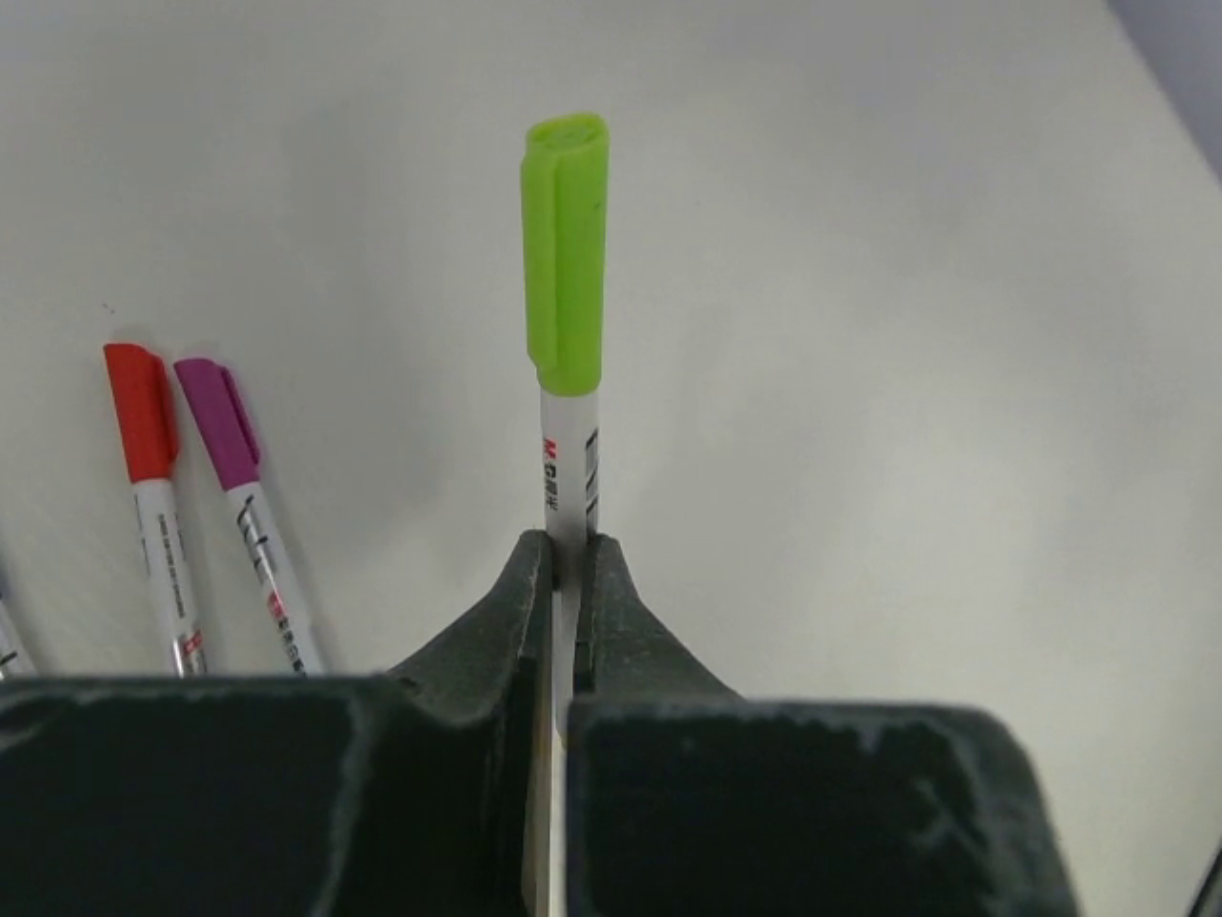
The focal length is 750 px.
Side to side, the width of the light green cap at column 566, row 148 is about 1 cm.
